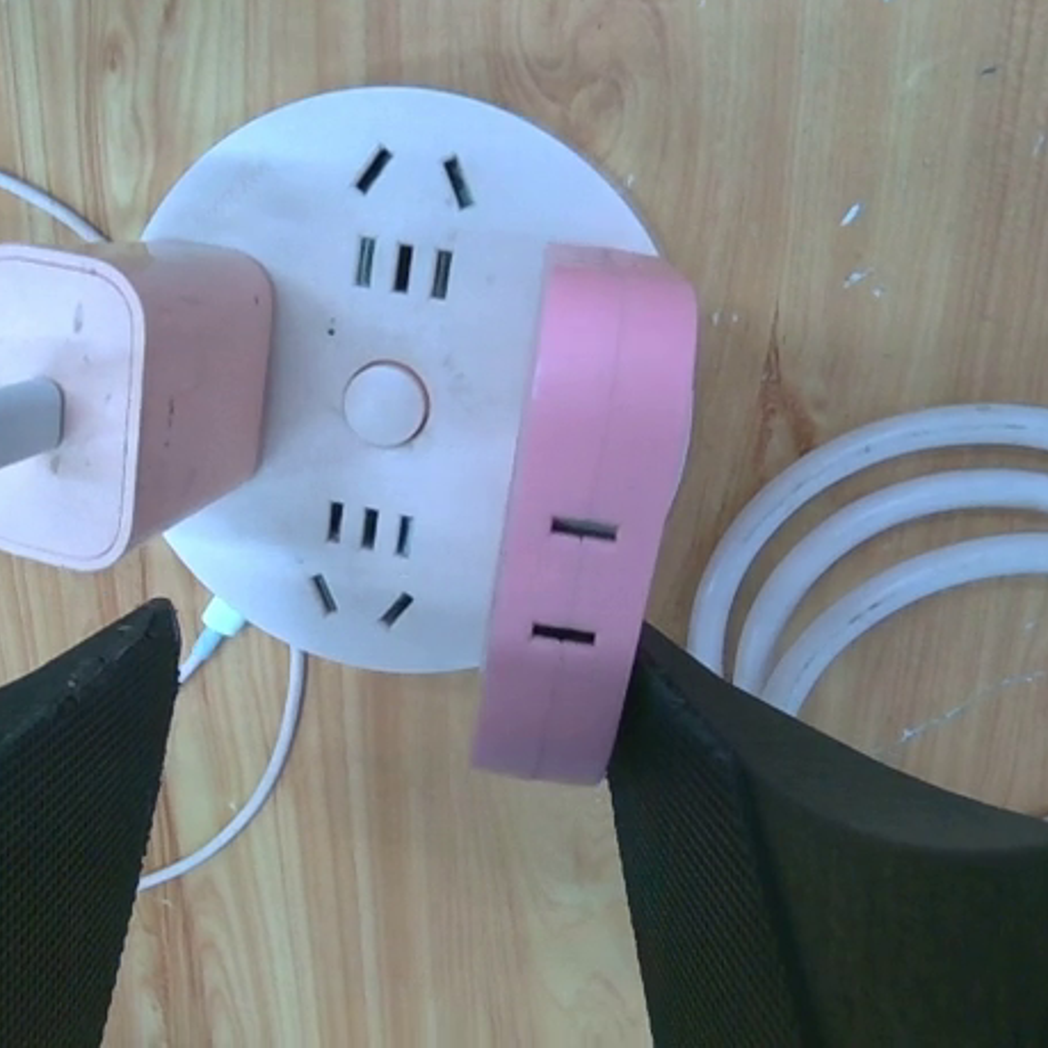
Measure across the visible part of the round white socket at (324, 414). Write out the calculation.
Actual size ~ 9.7 cm
Opposite edges: (241, 611), (461, 96)
Apparent size = sqrt((461 - 241)**2 + (611 - 96)**2) = 560 px
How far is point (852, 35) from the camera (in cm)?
15.9
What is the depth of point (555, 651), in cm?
11.0
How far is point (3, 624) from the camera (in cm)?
23.7
